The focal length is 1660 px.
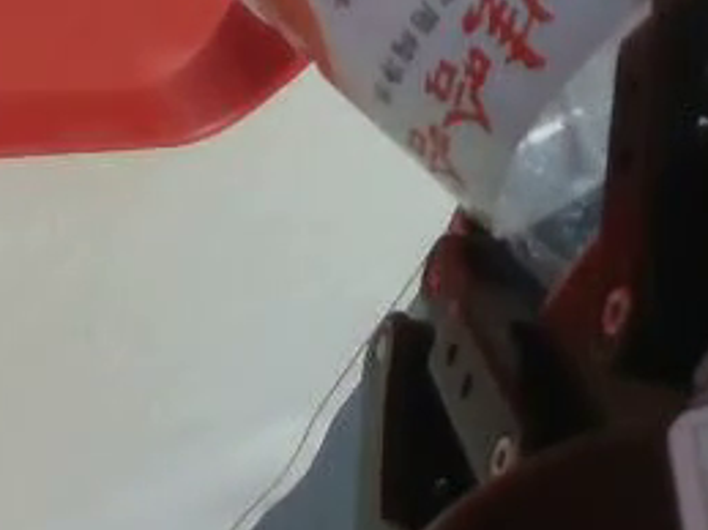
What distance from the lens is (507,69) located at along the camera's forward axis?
0.198 m

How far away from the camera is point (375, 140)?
0.577 m

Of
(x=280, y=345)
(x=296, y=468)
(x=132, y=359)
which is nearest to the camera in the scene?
(x=132, y=359)

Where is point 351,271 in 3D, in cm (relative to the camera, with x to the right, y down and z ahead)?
(-0.1, 0.3, 64.1)

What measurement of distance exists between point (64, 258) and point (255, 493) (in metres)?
0.281

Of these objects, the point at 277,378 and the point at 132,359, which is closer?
the point at 132,359

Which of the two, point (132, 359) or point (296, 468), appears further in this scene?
point (296, 468)

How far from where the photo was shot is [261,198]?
21.25 inches

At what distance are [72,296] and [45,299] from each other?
0.044 feet

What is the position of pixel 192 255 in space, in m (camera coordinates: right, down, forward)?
(-0.051, -0.003, 0.531)

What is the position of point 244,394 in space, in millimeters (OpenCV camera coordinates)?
(-42, 50, 644)

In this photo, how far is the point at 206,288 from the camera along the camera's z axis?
556 mm

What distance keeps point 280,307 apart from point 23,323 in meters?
0.147

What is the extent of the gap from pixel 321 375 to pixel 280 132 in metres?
0.197

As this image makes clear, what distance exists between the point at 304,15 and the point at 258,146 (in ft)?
0.962

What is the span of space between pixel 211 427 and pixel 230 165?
16.4cm

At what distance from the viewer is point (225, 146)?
0.499m

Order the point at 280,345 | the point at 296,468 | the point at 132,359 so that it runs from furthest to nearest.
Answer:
the point at 296,468, the point at 280,345, the point at 132,359

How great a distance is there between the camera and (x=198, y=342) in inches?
22.87

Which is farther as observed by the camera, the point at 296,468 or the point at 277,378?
the point at 296,468

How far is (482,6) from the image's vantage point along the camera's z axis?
0.657 ft

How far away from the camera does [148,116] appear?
43.4 centimetres

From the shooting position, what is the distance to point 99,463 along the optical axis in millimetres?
588
